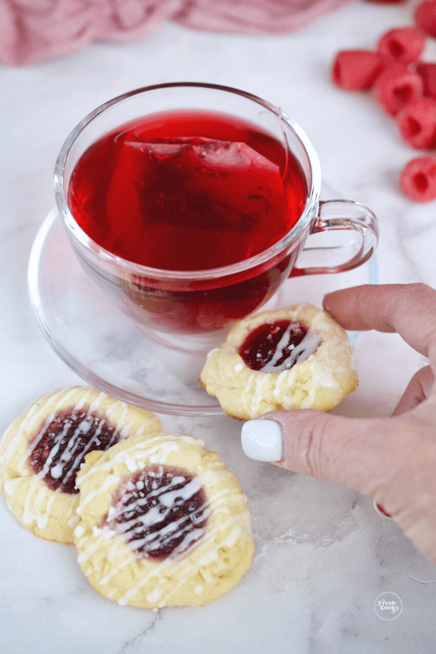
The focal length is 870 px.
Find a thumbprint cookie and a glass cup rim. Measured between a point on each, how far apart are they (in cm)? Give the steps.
Thumbprint cookie: pixel (162, 523), depth: about 28.2 cm
Glass cup rim: pixel (187, 274), depth: about 27.5 cm
Offset in the image plane: about 8.0 cm
Depth offset = 28.2 - 27.5 = 0.7 cm
Straight-line distance = sqrt(offset in the image plane^2 + depth offset^2) = sqrt(8.0^2 + 0.7^2) = 8.0 cm
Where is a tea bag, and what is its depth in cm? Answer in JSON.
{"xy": [193, 200], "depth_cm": 30.3}
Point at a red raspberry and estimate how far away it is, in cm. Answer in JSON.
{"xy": [397, 88], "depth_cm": 39.6}
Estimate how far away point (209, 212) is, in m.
0.301
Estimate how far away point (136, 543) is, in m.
0.279
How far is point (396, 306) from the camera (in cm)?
29.7
